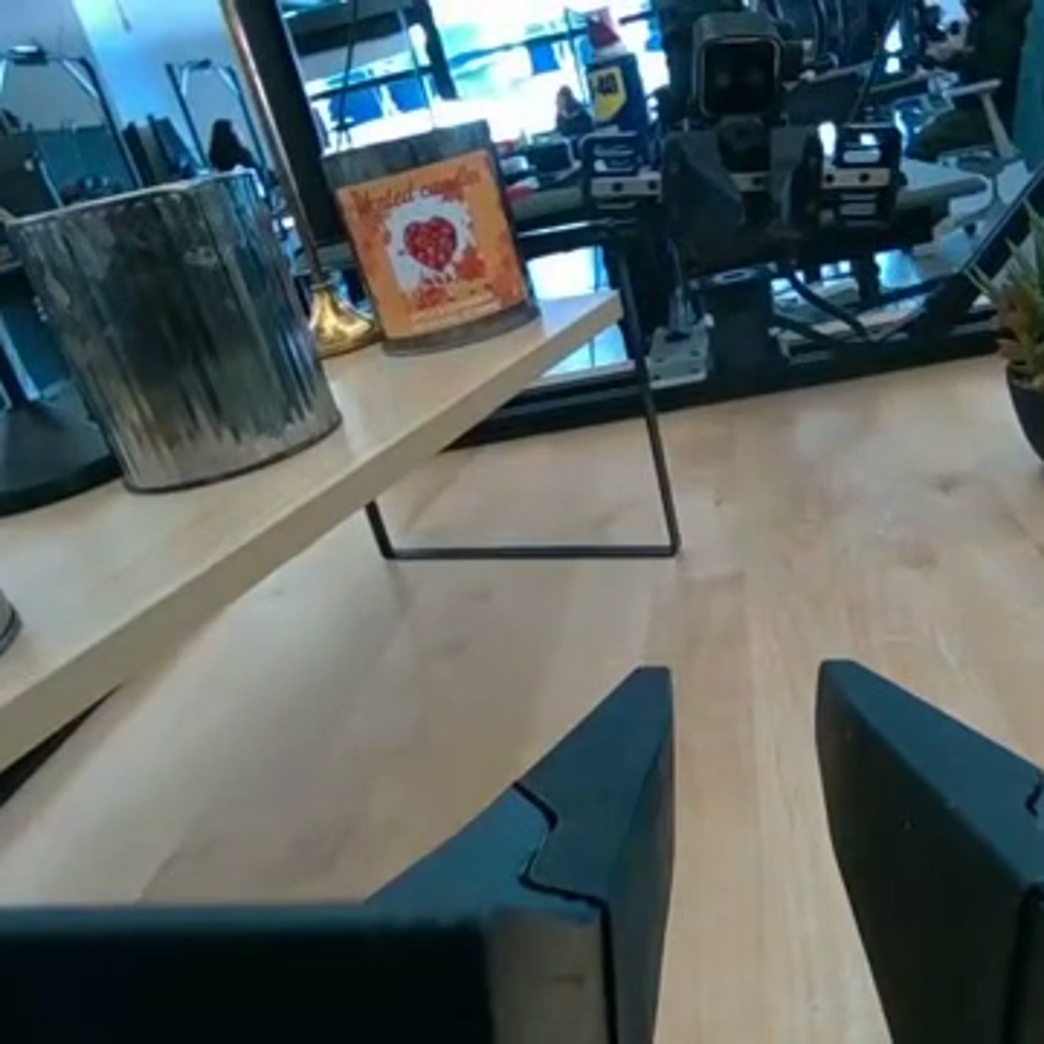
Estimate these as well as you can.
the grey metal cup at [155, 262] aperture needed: 71 millimeters
